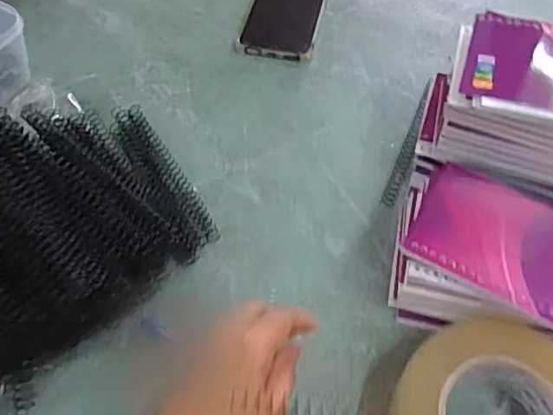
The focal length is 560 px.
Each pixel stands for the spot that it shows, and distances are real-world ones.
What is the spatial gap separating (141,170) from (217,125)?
0.300 feet

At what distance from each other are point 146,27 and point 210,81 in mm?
119

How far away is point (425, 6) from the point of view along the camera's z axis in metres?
0.62

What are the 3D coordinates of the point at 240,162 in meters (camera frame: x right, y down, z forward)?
(-0.032, -0.042, 0.512)

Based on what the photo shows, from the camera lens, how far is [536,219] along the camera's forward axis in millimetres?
367

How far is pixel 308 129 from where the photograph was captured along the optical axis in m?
0.53

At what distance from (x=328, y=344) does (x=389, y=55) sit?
1.060 ft

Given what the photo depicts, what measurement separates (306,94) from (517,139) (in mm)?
229

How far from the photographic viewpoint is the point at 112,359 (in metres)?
0.42

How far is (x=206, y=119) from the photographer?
0.54 m

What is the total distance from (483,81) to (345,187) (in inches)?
6.28

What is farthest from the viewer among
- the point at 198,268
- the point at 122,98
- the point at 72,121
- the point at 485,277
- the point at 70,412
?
the point at 122,98

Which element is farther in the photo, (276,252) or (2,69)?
(2,69)

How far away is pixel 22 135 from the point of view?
43.4 cm

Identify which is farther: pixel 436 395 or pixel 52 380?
pixel 52 380

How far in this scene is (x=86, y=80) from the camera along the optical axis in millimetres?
572

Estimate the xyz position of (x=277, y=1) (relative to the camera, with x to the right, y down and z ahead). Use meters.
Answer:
(0.002, -0.228, 0.604)

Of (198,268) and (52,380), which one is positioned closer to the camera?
(52,380)

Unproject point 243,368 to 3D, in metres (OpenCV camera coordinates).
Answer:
(-0.018, 0.090, 0.320)

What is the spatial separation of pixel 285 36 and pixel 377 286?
0.945 ft

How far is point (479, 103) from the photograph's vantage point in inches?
14.45

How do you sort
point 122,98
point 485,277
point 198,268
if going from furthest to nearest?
point 122,98 → point 198,268 → point 485,277

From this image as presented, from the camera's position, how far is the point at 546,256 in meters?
0.35
